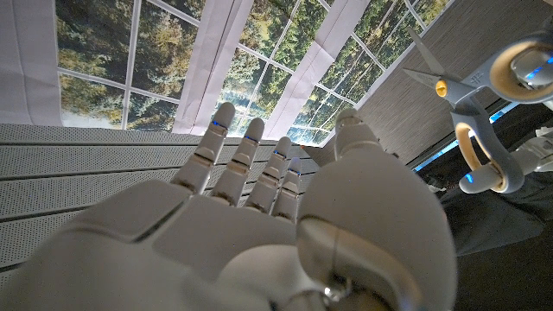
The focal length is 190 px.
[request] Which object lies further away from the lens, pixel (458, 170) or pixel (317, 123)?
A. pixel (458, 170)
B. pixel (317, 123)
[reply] A
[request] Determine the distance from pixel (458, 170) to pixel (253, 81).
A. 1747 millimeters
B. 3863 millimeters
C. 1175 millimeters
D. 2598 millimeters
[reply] A
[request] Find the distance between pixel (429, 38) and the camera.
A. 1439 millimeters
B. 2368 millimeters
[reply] A
